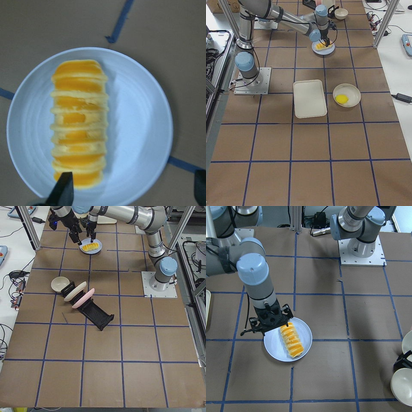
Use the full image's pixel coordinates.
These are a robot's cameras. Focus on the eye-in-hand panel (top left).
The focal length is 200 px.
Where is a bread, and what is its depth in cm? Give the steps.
Pixel: (78, 124)
Endpoints: (79, 60), (79, 189)
Span in the image = 189 - 60 = 129 px
Physical span ≈ 14.4 cm
Depth = focal length · physical span / span in the image = 200 · 14.4 / 129 = 22.3 cm
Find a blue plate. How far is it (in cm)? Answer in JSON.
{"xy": [149, 129], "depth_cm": 25.0}
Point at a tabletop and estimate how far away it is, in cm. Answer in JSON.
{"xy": [202, 55], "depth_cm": 25.1}
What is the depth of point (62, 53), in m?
0.237
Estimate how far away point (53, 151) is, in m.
0.222
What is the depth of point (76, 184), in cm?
22.0
